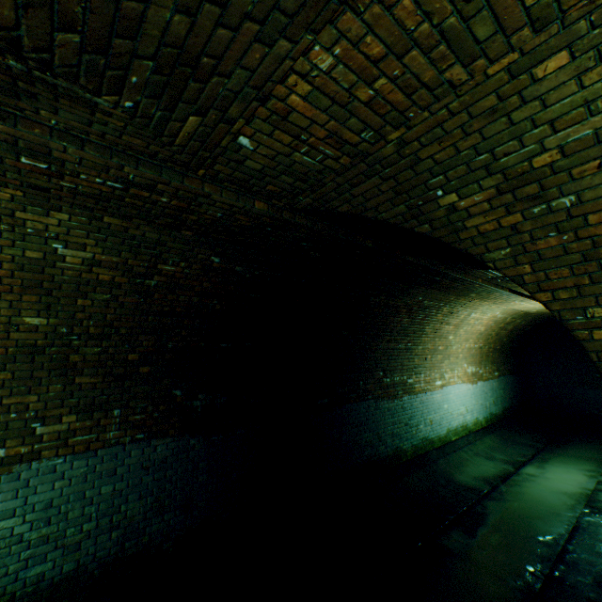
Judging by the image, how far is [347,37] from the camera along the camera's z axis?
54.7 inches

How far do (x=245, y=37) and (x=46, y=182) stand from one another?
1.87 metres

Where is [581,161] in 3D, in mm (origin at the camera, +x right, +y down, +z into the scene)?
(1737, -864, 1862)

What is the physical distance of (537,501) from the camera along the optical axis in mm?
6898

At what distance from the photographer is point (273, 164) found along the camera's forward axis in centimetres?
228

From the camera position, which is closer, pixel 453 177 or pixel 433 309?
pixel 453 177

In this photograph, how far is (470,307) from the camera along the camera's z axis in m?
8.70

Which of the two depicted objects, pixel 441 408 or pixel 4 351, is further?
pixel 441 408

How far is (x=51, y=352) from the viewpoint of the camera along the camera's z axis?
3.52 m

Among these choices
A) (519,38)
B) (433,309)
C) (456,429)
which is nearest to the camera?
(519,38)

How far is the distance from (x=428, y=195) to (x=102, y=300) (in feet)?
12.1

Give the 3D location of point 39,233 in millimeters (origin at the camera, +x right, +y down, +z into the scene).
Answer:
(-2461, -634, 2838)

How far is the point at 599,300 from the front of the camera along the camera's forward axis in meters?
2.28

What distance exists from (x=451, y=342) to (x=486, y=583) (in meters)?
6.45

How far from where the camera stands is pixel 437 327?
28.9 ft

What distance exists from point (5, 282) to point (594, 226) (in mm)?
5097

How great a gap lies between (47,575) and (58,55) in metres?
4.98

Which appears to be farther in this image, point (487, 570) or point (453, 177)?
point (487, 570)

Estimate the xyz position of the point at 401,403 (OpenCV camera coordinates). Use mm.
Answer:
(2691, 2742, 8086)

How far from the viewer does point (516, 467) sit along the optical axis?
8.69 metres

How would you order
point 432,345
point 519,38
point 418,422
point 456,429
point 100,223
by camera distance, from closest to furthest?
point 519,38
point 100,223
point 418,422
point 432,345
point 456,429

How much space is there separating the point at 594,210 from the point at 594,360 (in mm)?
1215

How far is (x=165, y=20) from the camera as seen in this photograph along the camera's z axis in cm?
112
